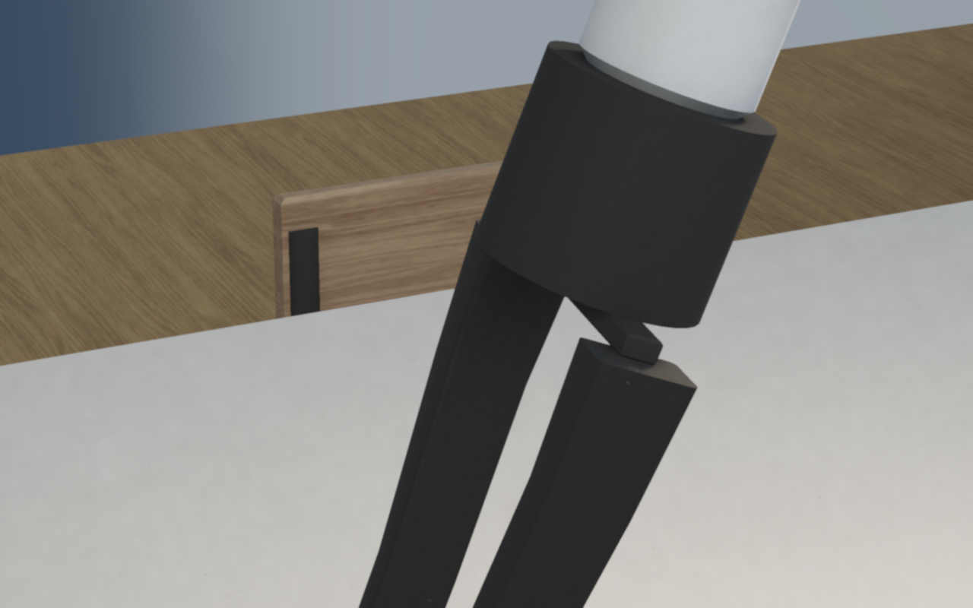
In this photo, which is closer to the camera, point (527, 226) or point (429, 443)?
point (527, 226)

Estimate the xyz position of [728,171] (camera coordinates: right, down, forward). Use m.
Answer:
(0.059, -0.032, 0.604)

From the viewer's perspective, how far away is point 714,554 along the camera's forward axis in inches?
57.88

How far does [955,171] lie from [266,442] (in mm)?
3431

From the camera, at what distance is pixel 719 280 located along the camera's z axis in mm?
1877

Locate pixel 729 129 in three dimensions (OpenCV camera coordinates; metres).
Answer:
(0.059, -0.042, 0.599)

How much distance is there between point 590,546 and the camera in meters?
0.60

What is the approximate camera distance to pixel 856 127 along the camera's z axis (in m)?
5.11

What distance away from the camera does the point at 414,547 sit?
68.3 centimetres

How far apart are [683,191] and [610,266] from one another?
2.6cm

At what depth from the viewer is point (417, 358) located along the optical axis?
1.74 metres

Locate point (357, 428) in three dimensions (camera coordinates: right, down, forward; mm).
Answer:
(-85, 82, 1631)

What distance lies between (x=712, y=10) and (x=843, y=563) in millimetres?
908

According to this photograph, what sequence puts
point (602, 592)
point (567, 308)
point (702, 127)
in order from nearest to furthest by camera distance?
point (702, 127)
point (602, 592)
point (567, 308)

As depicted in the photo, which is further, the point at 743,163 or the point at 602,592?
the point at 602,592

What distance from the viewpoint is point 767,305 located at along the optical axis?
1833mm

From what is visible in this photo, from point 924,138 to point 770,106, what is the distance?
14.25 inches

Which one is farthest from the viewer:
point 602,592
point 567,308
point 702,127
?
point 567,308

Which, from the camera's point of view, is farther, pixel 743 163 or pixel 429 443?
pixel 429 443

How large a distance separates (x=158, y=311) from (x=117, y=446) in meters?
2.58

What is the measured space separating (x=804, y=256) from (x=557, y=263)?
52.79 inches

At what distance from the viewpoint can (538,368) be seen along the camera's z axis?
67.79 inches

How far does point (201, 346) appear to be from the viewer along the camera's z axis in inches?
69.14
